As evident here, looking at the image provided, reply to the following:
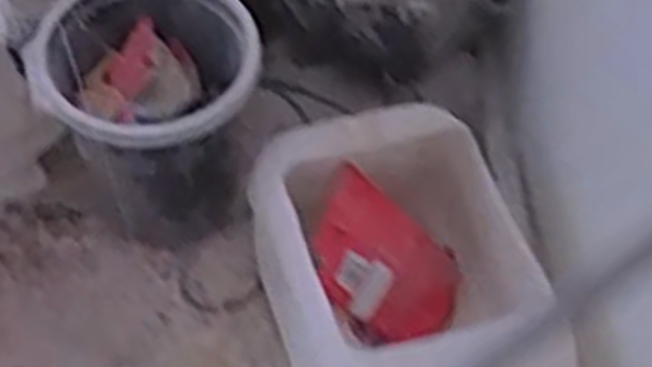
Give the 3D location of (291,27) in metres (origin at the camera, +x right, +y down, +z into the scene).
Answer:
(-0.050, -0.227, 1.627)

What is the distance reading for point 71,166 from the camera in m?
1.558

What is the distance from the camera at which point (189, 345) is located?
4.780 ft

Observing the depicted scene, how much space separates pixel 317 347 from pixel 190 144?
0.284 m

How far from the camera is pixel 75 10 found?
1.436 meters

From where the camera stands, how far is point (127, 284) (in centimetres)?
151.6

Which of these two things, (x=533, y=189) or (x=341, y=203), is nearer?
(x=341, y=203)

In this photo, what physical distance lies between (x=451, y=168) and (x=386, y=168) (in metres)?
0.085

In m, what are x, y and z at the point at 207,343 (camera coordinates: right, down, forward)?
(-0.154, 0.209, 1.450)

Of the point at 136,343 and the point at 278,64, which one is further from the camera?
the point at 278,64

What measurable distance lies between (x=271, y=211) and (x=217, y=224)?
0.193 m

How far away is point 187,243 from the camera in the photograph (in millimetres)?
1526

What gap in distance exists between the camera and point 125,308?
4.906 feet

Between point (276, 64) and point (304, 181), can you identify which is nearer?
point (304, 181)

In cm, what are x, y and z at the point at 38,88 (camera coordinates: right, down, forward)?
(-32.7, -10.8, 127.6)

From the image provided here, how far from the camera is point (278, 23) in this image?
163.2 cm

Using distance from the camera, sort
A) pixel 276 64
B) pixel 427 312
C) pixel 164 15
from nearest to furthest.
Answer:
1. pixel 427 312
2. pixel 164 15
3. pixel 276 64

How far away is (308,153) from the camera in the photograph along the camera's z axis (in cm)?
136.1

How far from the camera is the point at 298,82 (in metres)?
1.692

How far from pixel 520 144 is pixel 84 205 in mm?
614

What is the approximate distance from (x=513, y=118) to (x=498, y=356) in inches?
21.02

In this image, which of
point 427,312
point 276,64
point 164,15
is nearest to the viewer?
point 427,312

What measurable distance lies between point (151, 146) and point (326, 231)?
0.234m
